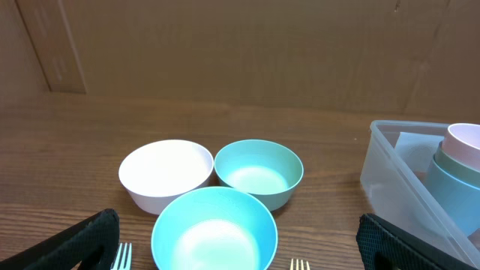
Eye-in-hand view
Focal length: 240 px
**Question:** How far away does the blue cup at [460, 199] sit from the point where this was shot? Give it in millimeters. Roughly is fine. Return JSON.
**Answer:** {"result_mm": 256}

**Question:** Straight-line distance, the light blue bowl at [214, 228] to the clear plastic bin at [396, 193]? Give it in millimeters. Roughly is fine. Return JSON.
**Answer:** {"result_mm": 210}

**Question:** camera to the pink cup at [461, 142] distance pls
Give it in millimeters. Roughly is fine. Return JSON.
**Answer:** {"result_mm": 245}

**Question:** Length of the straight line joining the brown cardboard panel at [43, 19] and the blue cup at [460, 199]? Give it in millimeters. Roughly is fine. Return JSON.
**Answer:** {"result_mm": 816}

